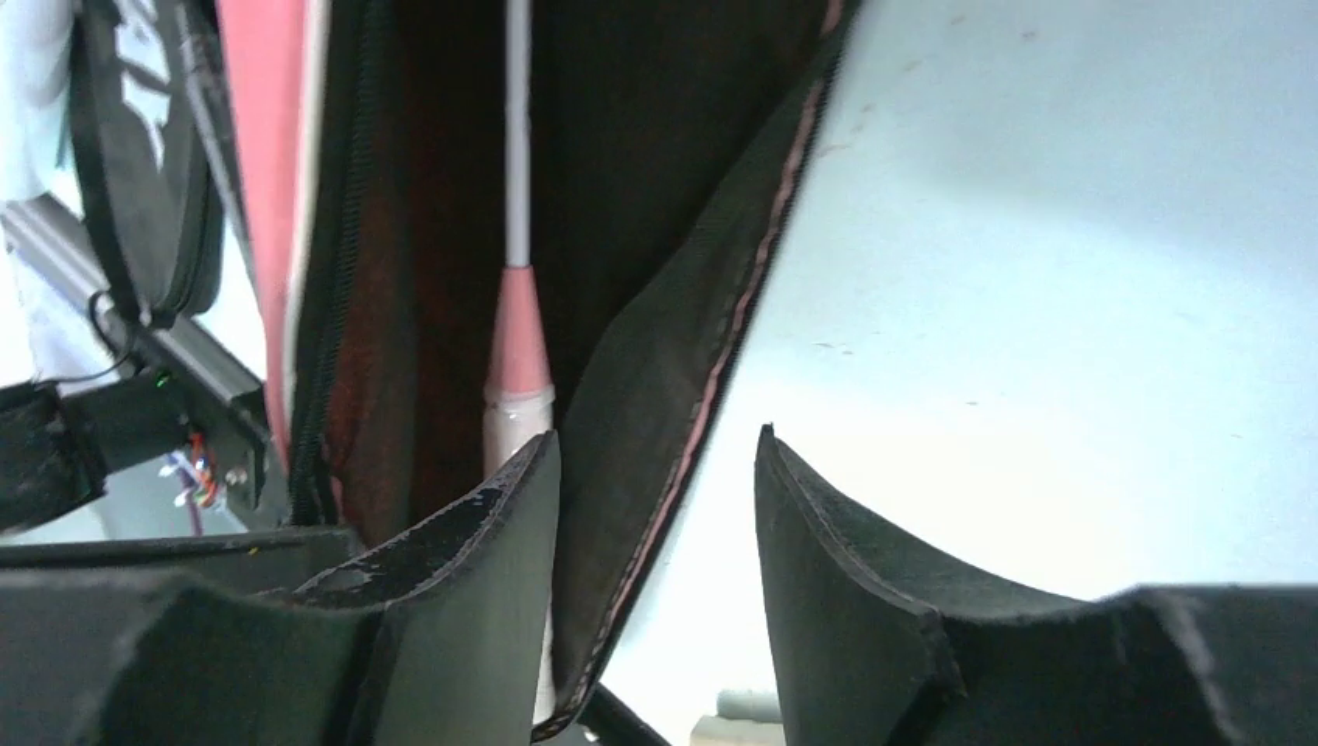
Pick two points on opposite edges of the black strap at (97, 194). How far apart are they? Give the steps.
Real size ~ 17.4 cm
Edge pixels: (70, 54), (123, 321)
Apparent size = sqrt((123 - 70)**2 + (321 - 54)**2) = 272 px
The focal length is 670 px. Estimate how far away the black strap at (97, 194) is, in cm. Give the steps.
Distance from the camera = focal length * real size / apparent size = 670 * 17.4 / 272 = 42.9 cm
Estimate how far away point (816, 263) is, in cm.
21.5
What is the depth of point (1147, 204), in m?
0.17
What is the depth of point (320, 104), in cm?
14.0
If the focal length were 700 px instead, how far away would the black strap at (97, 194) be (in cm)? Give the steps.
Distance from the camera = focal length * real size / apparent size = 700 * 17.4 / 272 = 44.8 cm
